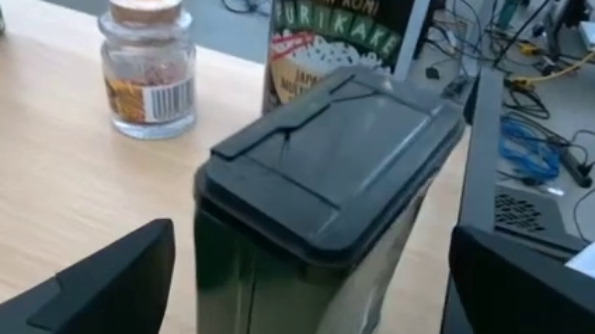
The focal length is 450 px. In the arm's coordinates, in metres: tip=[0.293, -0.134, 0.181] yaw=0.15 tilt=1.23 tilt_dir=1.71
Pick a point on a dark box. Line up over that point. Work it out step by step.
Dark box: at (320, 232)
Going straight down, the gripper lands at: (316, 242)
Offset right in the image: about -0.005 m
Offset up in the image: about -0.027 m, ignoring height (the point only appears above the landing spot because of the viewpoint)
Image right, in the arm's axes = (cos(yaw), sin(yaw)) = (cos(0.15), sin(0.15)) = (0.989, 0.149)
Image up, in the arm's axes = (-sin(yaw), cos(yaw)) = (-0.149, 0.989)
Move = offset right * image right + offset up * image up = -0.005 * (0.989, 0.149) + (-0.027) * (-0.149, 0.989) = (-0.001, -0.027) m
New position = tip + move = (0.293, -0.134) + (-0.001, -0.027) = (0.292, -0.161) m
Length of the move = sqrt((-0.001)^2 + (-0.027)^2) = 0.027 m
Lined up to begin with (within 0.02 m)? 0.027 >= 0.02, so no
